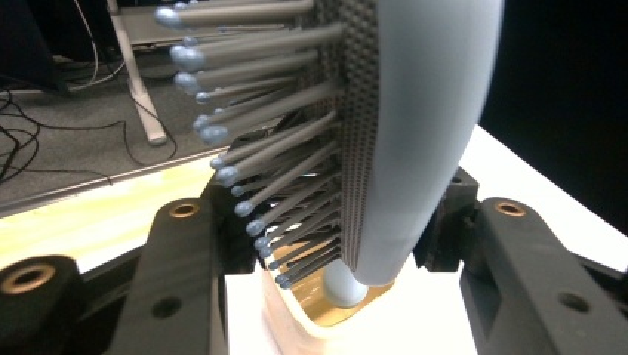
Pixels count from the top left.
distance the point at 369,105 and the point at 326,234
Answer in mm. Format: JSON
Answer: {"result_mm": 47}
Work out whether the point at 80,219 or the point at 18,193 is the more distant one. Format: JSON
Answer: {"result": "point at 18,193"}
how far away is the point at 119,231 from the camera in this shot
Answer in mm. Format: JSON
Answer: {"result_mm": 344}
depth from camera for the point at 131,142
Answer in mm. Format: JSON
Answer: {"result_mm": 1315}
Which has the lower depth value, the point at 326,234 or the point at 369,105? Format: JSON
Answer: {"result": "point at 369,105"}
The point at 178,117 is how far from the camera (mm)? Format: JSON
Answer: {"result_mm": 1459}
